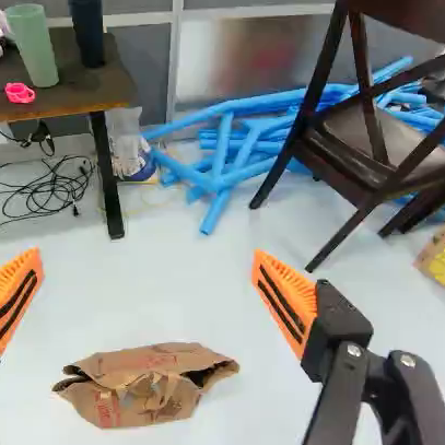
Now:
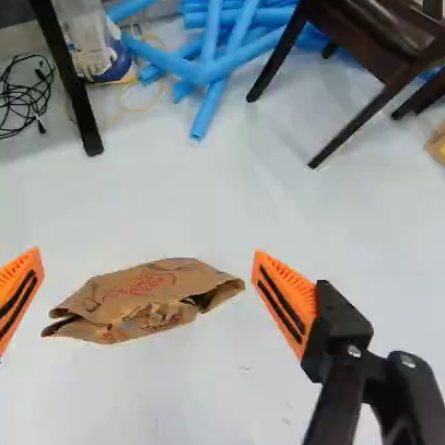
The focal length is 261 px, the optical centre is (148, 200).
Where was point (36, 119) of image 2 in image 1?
[72, 204]
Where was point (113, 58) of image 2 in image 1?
[142, 164]
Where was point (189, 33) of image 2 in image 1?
[203, 152]
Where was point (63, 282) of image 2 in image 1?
[69, 355]
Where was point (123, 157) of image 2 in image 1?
[140, 243]
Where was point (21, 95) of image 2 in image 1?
[64, 184]
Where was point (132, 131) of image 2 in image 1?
[150, 222]
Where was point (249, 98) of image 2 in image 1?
[251, 206]
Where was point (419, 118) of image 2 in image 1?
[405, 237]
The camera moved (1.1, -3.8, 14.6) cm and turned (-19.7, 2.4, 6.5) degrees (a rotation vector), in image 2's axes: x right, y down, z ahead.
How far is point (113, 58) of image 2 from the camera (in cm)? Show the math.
Same point in image 1: (142, 164)
Lens distortion: small
Corrected for the turn = (142, 164) rotated by (19.7, -2.4, -6.5) degrees = (120, 66)
Shift in y = 66 - 58 = 8 px, too small to triangulate
Estimated depth ≈ 101.1 cm
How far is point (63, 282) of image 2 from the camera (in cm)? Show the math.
Same point in image 1: (69, 355)
Lens distortion: small
Corrected for the turn = (69, 355) rotated by (19.7, -2.4, -6.5) degrees = (79, 259)
Shift in y = 259 - 282 = -23 px
Pixels from centre = 259 - 200 = 59 px
Depth = (focal length × move down - pixels from centre × move ahead) / shift = (261 × (-3.8) - 59 × 14.6) / (-23) = (-991.8 - 861.4) / (-23) = -1853.2 / (-23) = 80.6 cm
